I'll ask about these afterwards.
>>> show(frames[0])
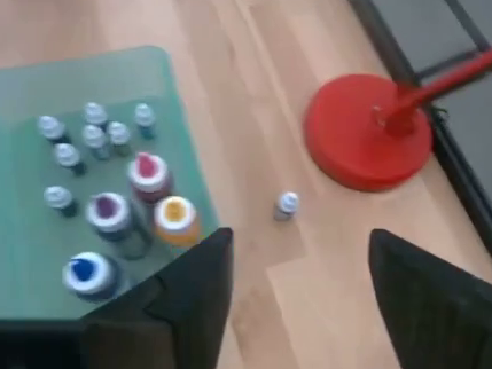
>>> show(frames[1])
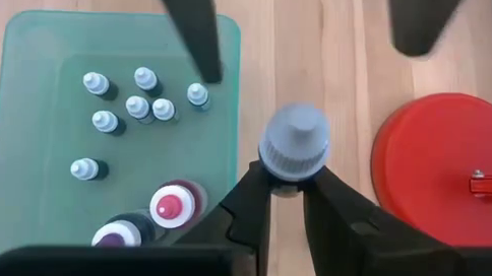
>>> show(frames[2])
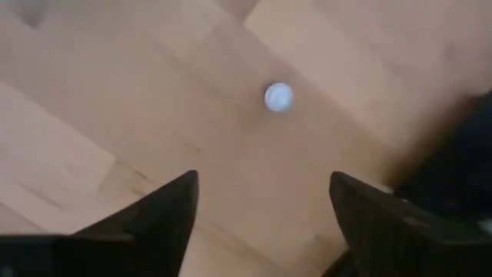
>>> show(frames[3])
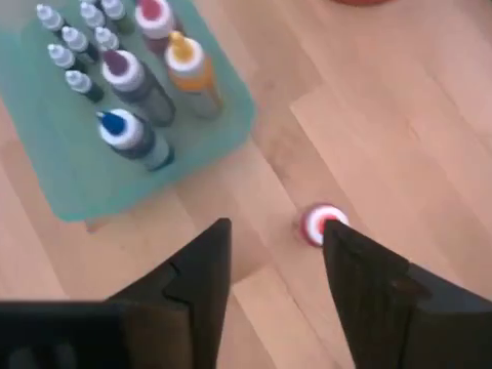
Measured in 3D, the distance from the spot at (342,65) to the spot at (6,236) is 15.0 in.
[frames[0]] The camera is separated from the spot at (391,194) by 16.2 in.
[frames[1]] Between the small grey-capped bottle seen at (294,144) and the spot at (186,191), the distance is 6.0 in.
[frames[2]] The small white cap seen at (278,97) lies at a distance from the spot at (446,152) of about 5.7 in.
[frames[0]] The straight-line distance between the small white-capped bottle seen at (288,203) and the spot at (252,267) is 2.9 in.
